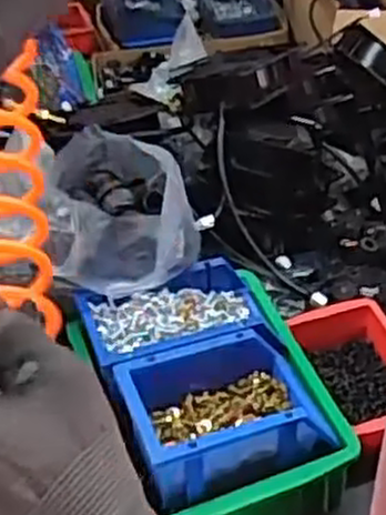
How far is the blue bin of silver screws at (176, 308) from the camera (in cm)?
72.9
